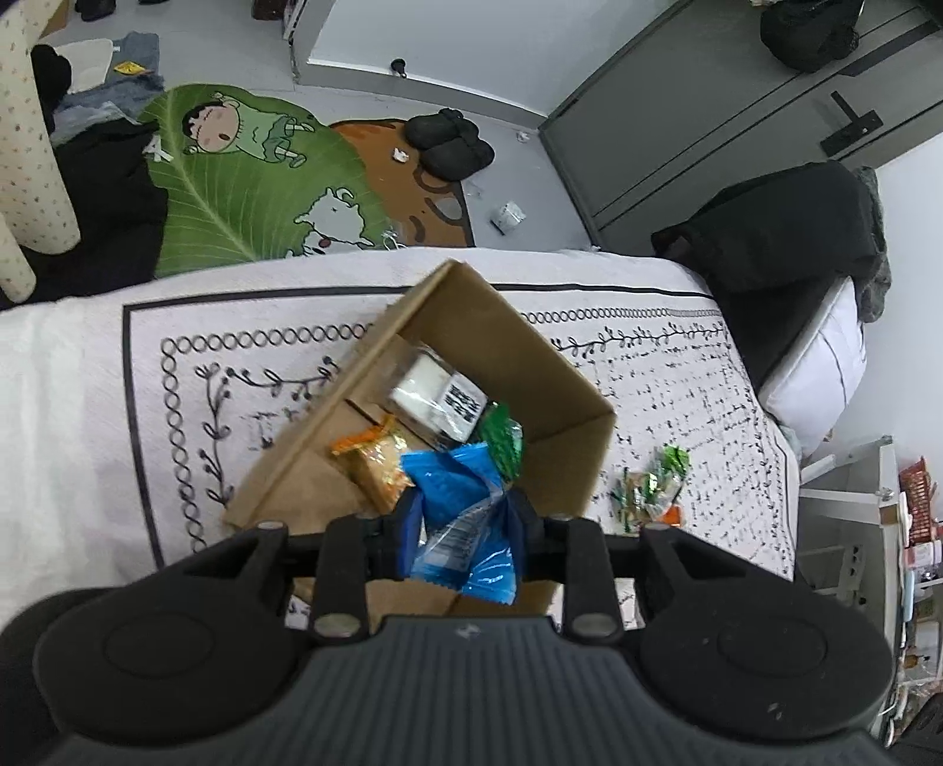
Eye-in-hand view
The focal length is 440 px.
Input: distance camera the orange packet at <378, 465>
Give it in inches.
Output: The orange packet at <378, 465> has a depth from the camera of 10.3 in.
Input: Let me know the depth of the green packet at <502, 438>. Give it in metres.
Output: Seen from the camera, the green packet at <502, 438> lies at a depth of 0.297 m.
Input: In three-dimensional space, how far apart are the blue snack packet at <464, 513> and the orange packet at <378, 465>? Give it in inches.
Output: Going straight from the blue snack packet at <464, 513> to the orange packet at <378, 465> covers 5.0 in.
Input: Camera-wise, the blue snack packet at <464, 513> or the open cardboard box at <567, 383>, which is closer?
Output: Between the open cardboard box at <567, 383> and the blue snack packet at <464, 513>, the nearer to the camera turns out to be the blue snack packet.
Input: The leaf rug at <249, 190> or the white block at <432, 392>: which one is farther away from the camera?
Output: Seen from the camera, of the leaf rug at <249, 190> and the white block at <432, 392> the further one is the leaf rug.
